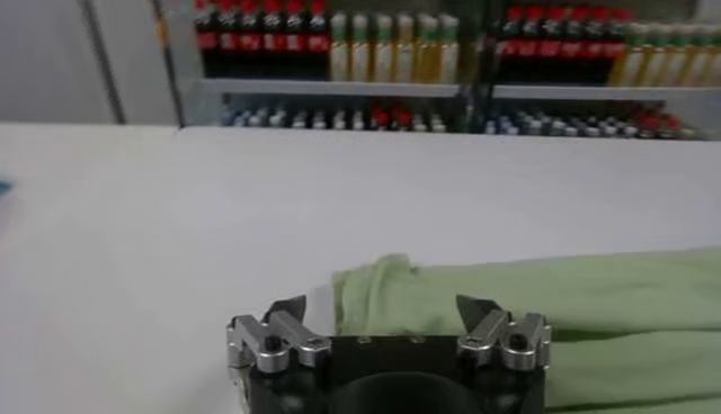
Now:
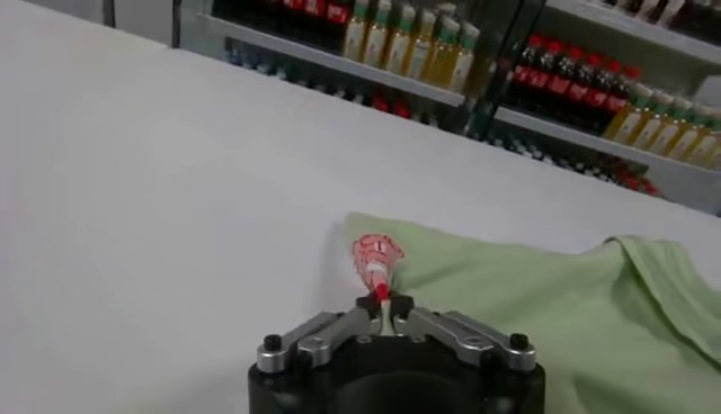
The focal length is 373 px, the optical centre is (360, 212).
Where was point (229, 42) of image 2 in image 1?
[227, 96]
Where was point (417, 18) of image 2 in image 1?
[394, 25]
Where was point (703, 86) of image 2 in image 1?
[702, 4]
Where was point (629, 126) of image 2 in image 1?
[632, 67]
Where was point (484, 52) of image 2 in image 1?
[467, 38]
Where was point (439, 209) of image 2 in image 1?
[459, 215]
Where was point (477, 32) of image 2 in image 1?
[456, 21]
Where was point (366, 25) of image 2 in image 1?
[348, 45]
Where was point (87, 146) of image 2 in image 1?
[141, 243]
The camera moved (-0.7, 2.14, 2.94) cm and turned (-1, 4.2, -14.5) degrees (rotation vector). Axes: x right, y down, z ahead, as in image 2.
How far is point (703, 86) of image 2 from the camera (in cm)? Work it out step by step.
Match in image 1: (702, 4)
Lens distortion: small
Corrected for the turn = (702, 4) rotated by (1, -4.2, 14.5) degrees = (696, 93)
Parallax in x = 696 - 703 = -7 px, too small to triangulate
Depth by eye: about 150.7 cm
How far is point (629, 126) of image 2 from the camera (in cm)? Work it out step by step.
Match in image 1: (632, 67)
Lens distortion: small
Corrected for the turn = (632, 67) rotated by (1, -4.2, 14.5) degrees = (620, 133)
Parallax in x = 620 - 629 = -9 px, too small to triangulate
Depth by eye: about 128.0 cm
